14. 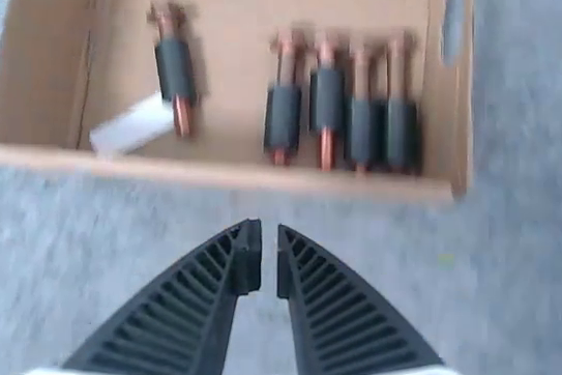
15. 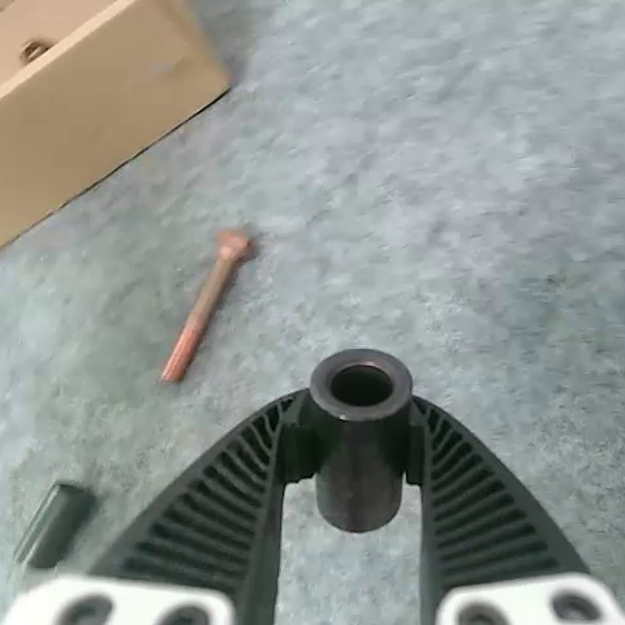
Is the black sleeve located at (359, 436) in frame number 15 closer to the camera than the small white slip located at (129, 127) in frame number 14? Yes
